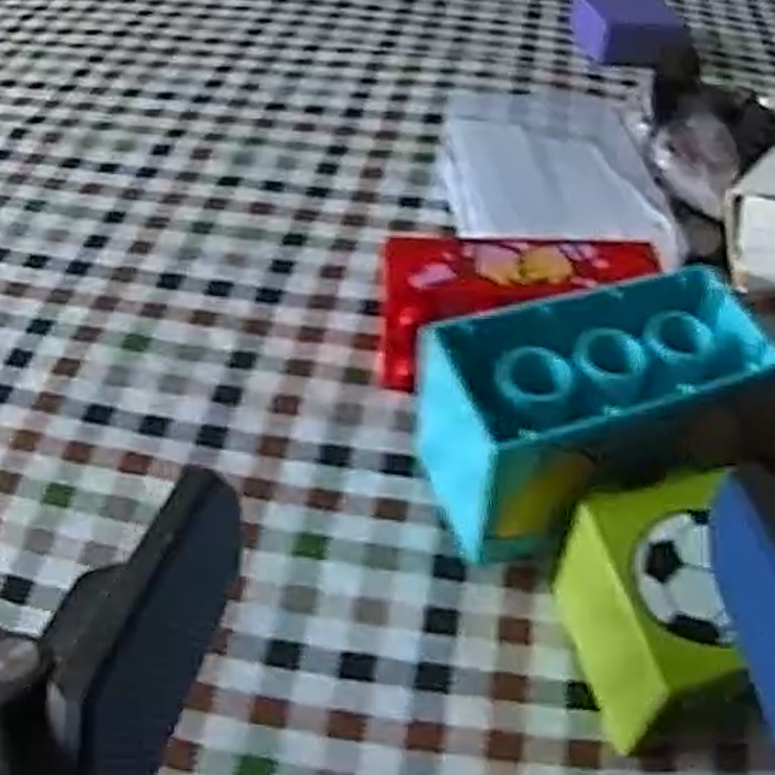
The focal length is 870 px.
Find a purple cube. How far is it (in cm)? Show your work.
Position in the image: (628, 27)
Edge pixels: (572, 24), (688, 31)
Span in pixels = √((688 - 572)² + (31 - 24)²) = 116 px
Real span ≈ 4.9 cm
Distance = focal length · real span / span in pixels = 870 · 4.9 / 116 = 36.8 cm
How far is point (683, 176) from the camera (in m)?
0.243
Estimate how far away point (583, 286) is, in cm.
19.2
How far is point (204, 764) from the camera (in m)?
0.131
